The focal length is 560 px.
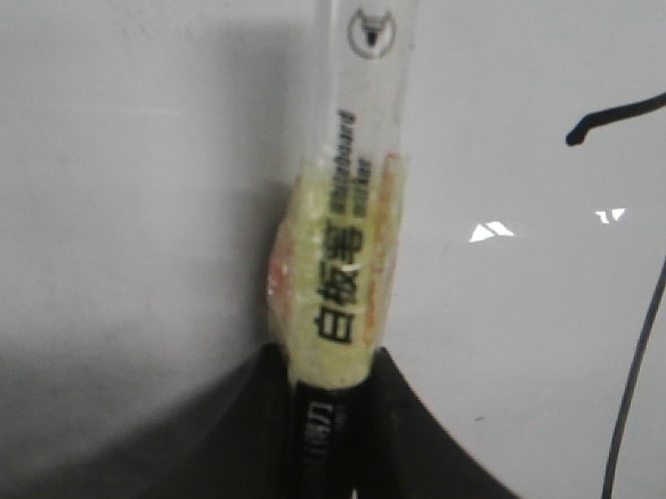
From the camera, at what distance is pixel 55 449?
11.2 cm

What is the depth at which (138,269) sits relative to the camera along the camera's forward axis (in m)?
0.11

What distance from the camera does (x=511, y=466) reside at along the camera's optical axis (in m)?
0.15

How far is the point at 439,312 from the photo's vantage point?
0.13 meters

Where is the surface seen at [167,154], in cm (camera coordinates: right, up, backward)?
(-3.2, 1.8, -10.7)

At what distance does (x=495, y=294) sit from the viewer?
135 mm

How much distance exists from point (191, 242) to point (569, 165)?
0.09 meters

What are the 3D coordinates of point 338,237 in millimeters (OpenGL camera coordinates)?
(1, 2, -89)

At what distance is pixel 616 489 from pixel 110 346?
0.456 feet

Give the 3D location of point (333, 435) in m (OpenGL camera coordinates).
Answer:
(0.000, -0.032, -0.099)

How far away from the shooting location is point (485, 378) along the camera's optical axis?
13.9cm

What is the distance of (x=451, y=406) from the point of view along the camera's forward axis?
138 millimetres

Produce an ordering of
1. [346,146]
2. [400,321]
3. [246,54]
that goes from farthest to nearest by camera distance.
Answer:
[400,321] > [246,54] > [346,146]

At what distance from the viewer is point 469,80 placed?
121mm

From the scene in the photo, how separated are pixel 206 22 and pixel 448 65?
0.05m

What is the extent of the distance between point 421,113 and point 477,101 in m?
0.01

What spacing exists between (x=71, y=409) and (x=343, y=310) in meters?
0.06

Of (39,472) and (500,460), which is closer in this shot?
(39,472)

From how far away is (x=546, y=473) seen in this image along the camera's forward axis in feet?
0.49

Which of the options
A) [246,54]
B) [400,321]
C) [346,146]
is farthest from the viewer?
[400,321]

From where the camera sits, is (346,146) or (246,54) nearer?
(346,146)

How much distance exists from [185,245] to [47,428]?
0.04 meters
